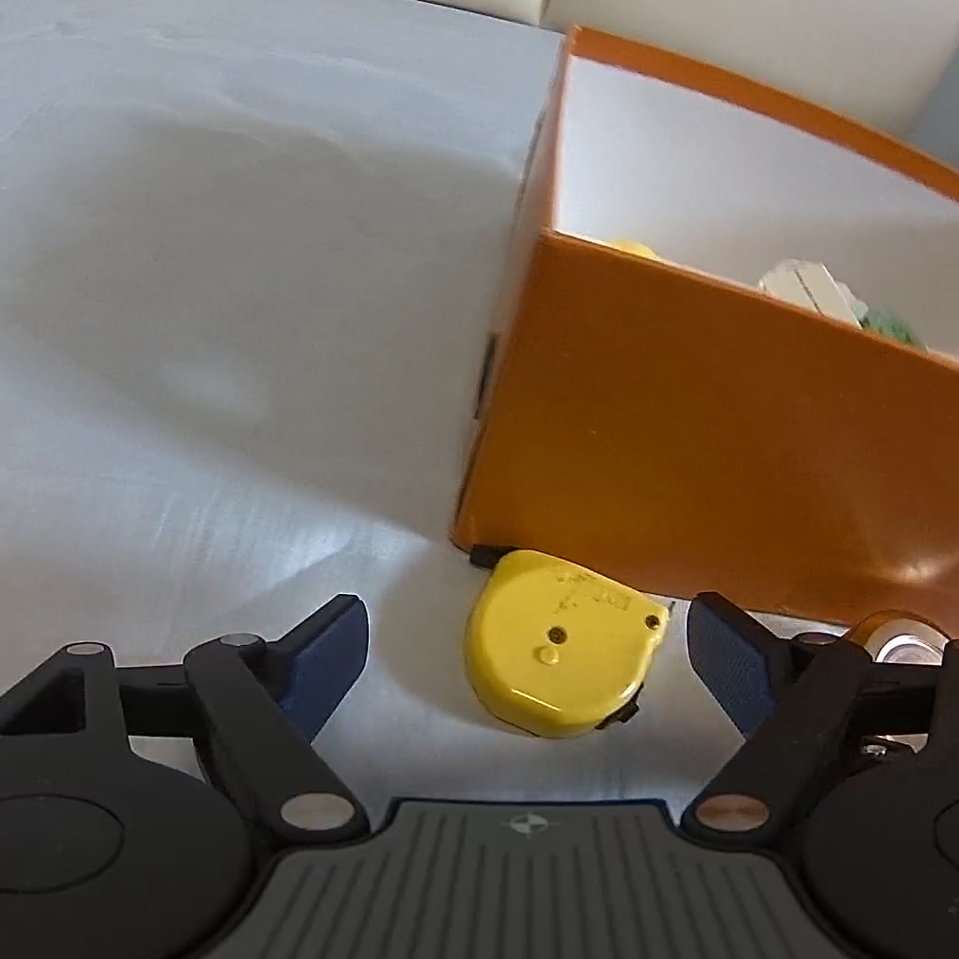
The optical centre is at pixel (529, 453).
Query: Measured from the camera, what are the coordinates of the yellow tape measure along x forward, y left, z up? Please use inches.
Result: (7.3, -0.4, -2.2)
